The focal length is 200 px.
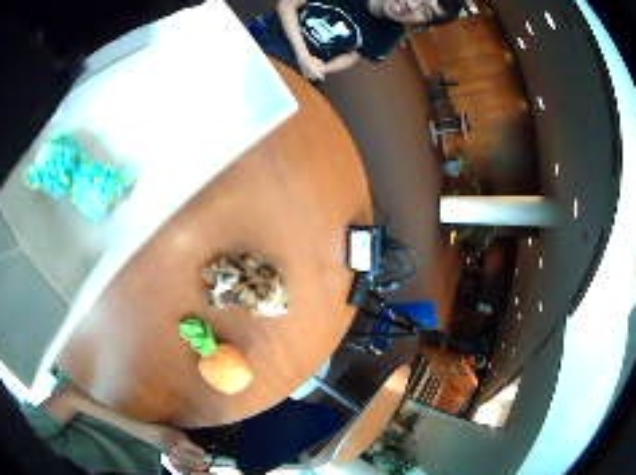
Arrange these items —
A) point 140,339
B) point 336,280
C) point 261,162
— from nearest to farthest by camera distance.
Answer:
point 140,339 → point 261,162 → point 336,280

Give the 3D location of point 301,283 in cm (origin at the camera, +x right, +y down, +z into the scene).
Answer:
(-3.8, 11.4, 50.0)

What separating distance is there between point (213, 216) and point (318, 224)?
260 mm

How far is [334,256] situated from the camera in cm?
56.6

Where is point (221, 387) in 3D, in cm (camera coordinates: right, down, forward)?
(-15.6, 26.7, 28.0)

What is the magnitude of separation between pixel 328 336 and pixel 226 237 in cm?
43.0

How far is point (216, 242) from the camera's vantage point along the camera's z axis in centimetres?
35.0

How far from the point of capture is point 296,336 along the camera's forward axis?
0.50 metres

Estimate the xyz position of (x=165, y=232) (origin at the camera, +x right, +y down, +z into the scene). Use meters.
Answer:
(-0.255, -0.003, 0.283)

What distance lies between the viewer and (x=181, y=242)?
30.4 cm

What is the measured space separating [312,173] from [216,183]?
244mm

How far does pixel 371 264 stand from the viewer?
0.56 m

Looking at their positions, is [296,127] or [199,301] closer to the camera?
[199,301]

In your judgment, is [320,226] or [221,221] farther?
[320,226]

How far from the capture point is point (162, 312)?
27.9 centimetres

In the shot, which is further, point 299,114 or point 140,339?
point 299,114

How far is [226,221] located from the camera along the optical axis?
364 mm

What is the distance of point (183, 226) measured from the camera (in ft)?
1.01

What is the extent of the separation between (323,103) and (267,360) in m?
0.71

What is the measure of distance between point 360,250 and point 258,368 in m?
0.41

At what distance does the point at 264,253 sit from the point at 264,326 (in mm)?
171

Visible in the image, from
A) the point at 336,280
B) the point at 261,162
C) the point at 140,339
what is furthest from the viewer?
the point at 336,280

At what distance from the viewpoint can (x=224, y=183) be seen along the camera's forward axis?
0.36 m
